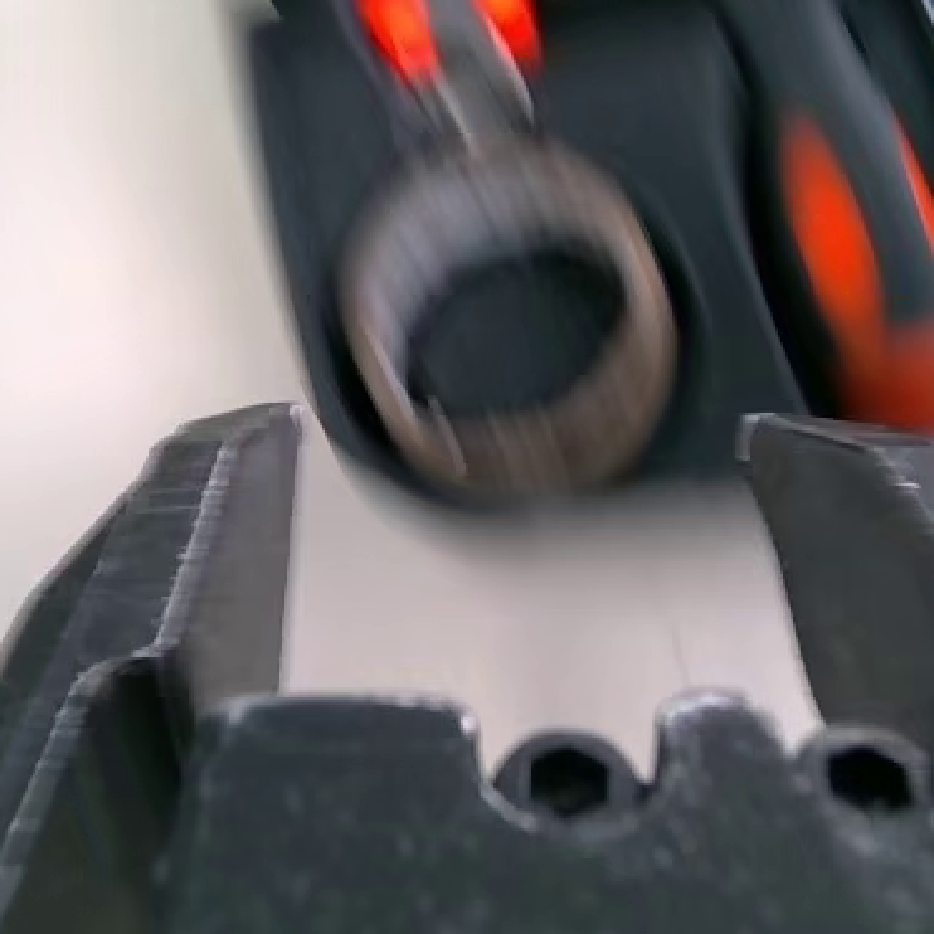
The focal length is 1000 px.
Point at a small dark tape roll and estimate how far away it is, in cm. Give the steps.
Location: (467, 212)
Edge pixels: (467, 155), (552, 492)
Span in the image = √((552 - 467)² + (492 - 155)²) = 348 px
Real span ≈ 5.8 cm
Depth = focal length × real span / span in the image = 1000 × 5.8 / 348 = 16.7 cm
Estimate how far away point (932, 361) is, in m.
0.15
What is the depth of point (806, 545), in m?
0.10
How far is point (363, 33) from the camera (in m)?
0.18
